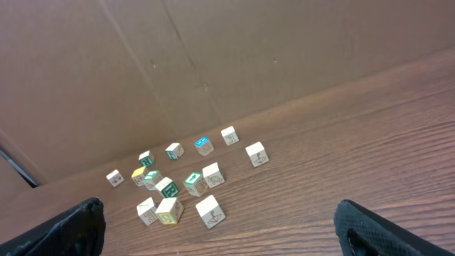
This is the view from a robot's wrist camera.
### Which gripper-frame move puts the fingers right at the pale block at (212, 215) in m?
left: 0.02 meters, down: 0.18 meters and forward: 0.18 meters

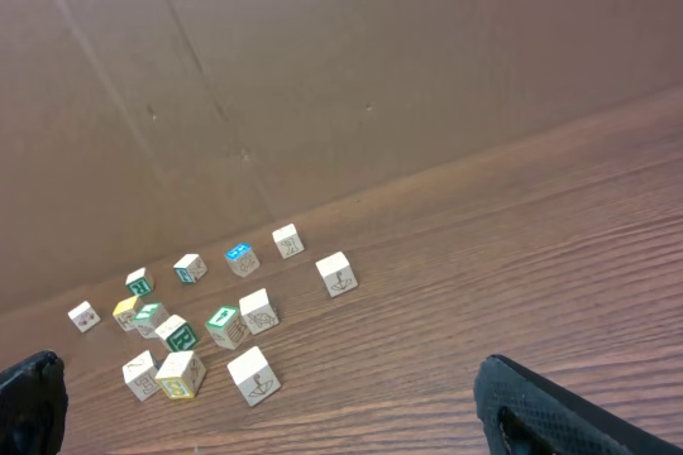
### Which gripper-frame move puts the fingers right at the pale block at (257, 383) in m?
left: 0.02 meters, down: 0.18 meters and forward: 0.18 meters

